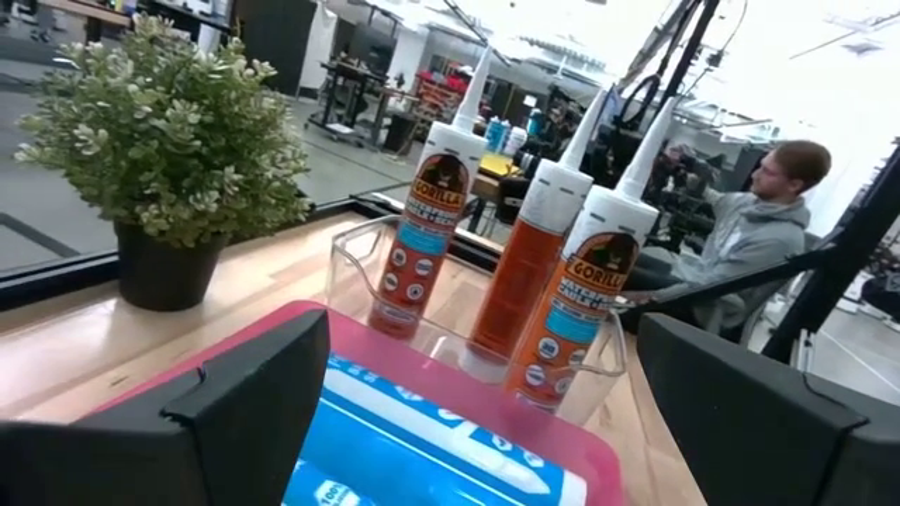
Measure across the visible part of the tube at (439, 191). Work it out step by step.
True size ≈ 4.9 cm
Opposite edges: (412, 182), (466, 200)
Size in pixels = √((466 - 412)² + (200 - 182)²) = 57 px
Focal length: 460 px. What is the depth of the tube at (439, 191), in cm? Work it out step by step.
Depth = focal length × true size / size in pixels = 460 × 4.9 / 57 = 39.5 cm
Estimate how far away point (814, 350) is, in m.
0.69
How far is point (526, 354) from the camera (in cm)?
35.3
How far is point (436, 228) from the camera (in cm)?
39.2
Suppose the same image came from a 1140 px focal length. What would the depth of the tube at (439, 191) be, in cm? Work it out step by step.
Depth = focal length × true size / size in pixels = 1140 × 4.9 / 57 = 98.0 cm
